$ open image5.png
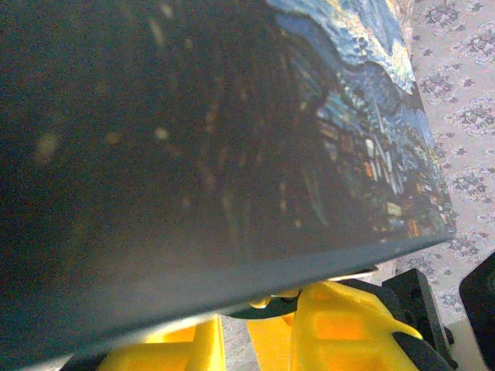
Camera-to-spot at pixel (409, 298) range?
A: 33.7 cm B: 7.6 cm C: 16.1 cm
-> C
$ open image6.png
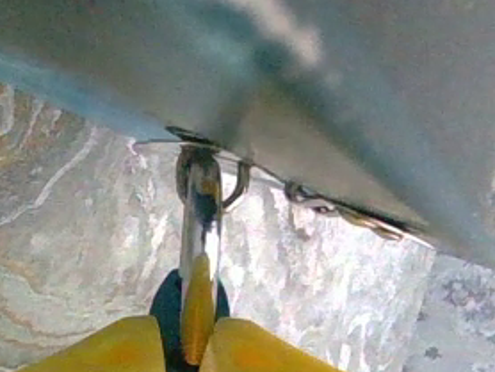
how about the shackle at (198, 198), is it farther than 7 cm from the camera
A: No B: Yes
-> B
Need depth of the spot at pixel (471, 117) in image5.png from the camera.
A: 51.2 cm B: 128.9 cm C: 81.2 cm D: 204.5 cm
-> A
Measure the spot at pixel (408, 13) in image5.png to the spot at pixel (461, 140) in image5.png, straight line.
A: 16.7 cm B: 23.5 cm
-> B
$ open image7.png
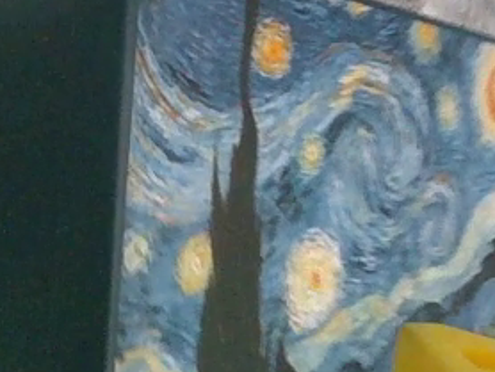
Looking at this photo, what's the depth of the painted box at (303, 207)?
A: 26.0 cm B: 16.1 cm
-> B
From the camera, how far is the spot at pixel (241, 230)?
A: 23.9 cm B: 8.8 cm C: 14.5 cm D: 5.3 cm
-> C
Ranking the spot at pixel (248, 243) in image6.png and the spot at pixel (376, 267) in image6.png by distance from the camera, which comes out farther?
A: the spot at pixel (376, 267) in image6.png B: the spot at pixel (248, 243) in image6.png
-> A
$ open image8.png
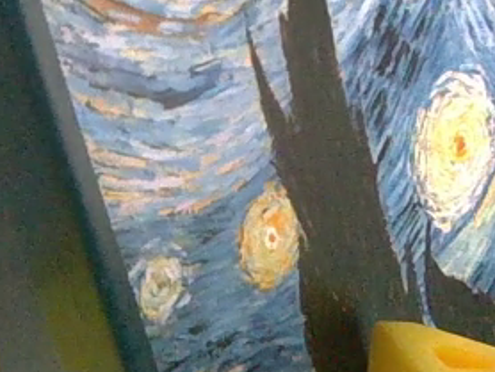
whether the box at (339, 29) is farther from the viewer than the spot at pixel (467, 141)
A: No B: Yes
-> A
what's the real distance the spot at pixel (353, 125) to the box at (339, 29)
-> 1.2 cm.
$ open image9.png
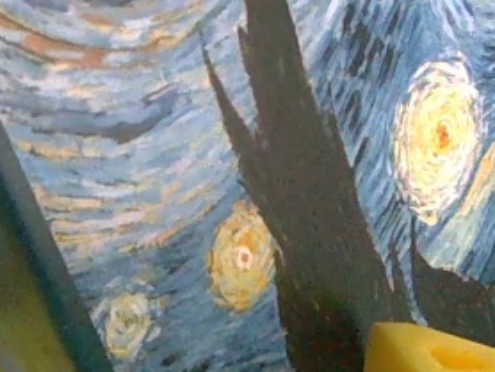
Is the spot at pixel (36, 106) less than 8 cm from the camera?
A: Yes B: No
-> A
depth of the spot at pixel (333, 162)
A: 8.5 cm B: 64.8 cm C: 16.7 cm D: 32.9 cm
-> A
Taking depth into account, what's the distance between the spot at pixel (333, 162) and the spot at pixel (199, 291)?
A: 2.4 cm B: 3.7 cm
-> A
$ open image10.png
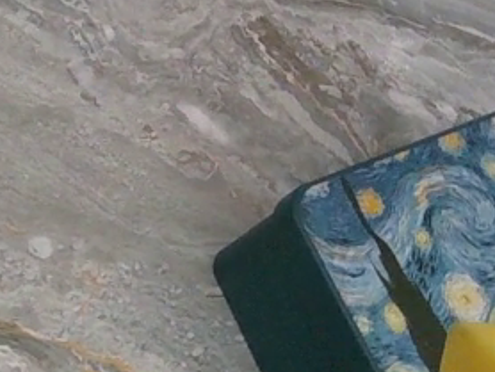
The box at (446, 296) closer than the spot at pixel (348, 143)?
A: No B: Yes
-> B
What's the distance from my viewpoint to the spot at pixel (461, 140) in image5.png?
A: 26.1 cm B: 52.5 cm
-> B
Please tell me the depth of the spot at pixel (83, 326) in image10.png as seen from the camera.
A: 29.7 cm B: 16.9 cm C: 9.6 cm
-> A
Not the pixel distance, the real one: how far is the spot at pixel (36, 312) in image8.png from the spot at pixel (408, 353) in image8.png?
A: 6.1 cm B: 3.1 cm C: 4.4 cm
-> C
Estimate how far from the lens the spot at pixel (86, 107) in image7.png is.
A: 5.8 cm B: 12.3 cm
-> B
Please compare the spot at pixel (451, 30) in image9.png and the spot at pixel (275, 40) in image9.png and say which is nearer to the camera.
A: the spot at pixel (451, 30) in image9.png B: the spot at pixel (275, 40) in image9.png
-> B
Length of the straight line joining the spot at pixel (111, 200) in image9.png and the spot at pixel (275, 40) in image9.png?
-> 2.5 cm.
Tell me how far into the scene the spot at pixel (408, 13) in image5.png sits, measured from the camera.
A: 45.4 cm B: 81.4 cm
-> A
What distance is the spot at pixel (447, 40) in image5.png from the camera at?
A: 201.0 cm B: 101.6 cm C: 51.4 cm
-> C
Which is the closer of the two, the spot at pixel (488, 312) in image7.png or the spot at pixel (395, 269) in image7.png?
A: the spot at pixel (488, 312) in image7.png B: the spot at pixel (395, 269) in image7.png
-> B
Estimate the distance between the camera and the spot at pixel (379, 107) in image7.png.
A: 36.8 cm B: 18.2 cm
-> B
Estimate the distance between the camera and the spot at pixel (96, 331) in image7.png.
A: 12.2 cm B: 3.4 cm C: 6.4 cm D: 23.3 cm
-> A
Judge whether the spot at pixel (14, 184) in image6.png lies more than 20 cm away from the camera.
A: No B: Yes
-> A
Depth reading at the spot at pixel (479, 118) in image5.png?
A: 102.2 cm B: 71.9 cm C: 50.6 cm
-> C
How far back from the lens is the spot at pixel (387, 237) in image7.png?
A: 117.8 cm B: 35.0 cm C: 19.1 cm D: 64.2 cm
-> C
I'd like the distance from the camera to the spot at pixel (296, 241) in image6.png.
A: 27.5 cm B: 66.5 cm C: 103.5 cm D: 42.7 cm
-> A
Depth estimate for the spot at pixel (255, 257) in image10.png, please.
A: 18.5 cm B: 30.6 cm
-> B
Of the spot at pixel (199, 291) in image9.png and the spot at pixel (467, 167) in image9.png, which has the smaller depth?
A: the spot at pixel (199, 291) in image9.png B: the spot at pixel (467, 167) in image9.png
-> A
